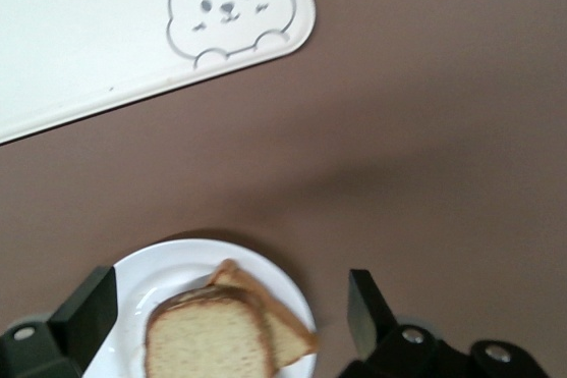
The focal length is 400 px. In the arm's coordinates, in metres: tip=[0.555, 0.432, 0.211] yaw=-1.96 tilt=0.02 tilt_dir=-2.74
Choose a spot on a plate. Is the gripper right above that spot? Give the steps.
Plate: pixel (138, 287)
Where the gripper would land: (244, 169)
Error right in the picture ≈ -0.102 m
Error up in the picture ≈ -0.111 m
Picture right, in the arm's axes = (cos(yaw), sin(yaw)) = (cos(-1.96), sin(-1.96)) = (-0.379, -0.925)
Picture up, in the arm's axes = (-sin(yaw), cos(yaw)) = (0.925, -0.379)
Move = error right · picture right + error up · picture up = -0.102 · (-0.379, -0.925) + (-0.111) · (0.925, -0.379) = (-0.064, 0.136) m
Goal = tip + move = (0.555, 0.432) + (-0.064, 0.136) = (0.491, 0.568) m
Length of the move = √((-0.064)² + 0.136²) = 0.150 m
Lined up (within 0.02 m)? 0.150 ≥ 0.02, so no
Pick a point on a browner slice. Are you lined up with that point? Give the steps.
Browner slice: pixel (290, 330)
Where the gripper would land: (244, 169)
Error right in the picture ≈ 0.038 m
Error up in the picture ≈ -0.138 m
Picture right, in the arm's axes = (cos(yaw), sin(yaw)) = (cos(-1.96), sin(-1.96)) = (-0.379, -0.925)
Picture up, in the arm's axes = (-sin(yaw), cos(yaw)) = (0.925, -0.379)
Move = error right · picture right + error up · picture up = 0.038 · (-0.379, -0.925) + (-0.138) · (0.925, -0.379) = (-0.142, 0.017) m
Goal = tip + move = (0.555, 0.432) + (-0.142, 0.017) = (0.413, 0.449) m
Length of the move = √((-0.142)² + 0.017²) = 0.143 m
Lined up (within 0.02 m)? 0.143 ≥ 0.02, so no
